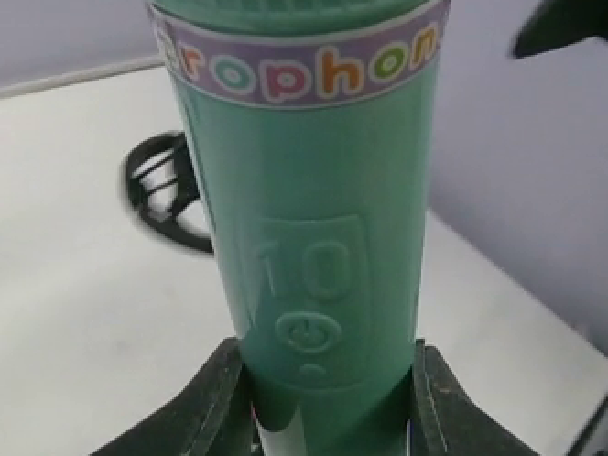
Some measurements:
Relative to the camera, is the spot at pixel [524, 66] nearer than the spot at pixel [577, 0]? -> no
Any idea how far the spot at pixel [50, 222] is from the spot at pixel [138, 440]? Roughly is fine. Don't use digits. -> sixty-seven centimetres
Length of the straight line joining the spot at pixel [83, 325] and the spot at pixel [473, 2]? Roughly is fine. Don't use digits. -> fifty-nine centimetres
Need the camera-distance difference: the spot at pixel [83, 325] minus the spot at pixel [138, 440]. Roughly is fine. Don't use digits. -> fifty-five centimetres
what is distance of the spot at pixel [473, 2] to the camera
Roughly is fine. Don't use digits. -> eighty-seven centimetres
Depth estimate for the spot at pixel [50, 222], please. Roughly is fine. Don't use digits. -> seventy-two centimetres
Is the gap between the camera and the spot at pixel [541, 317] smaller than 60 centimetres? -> no
